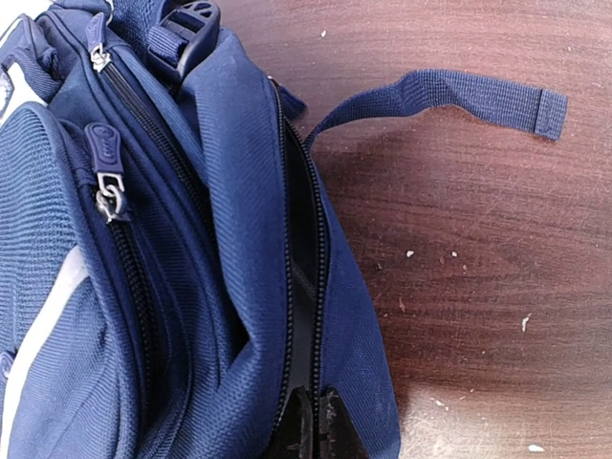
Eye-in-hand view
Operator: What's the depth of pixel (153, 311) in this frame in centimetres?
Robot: 8.0 centimetres
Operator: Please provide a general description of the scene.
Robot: A blue bag with several zippers and pale trim lies on a reddish-brown, wood-grained surface. A strap extends from the bag toward the right, and the surface bears several small light marks. Part of a dark gripper is visible at the bottom edge.
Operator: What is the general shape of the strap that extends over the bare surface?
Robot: A long, flat, curved strip.
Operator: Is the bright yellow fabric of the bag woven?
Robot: The fabric is blue, not yellow.
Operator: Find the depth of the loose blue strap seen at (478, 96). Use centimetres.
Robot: 14.1 centimetres
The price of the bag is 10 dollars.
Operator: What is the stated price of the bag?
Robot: 10 dollars.
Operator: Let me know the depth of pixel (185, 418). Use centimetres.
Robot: 7.4 centimetres
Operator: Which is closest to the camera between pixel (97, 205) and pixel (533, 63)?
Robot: pixel (97, 205)
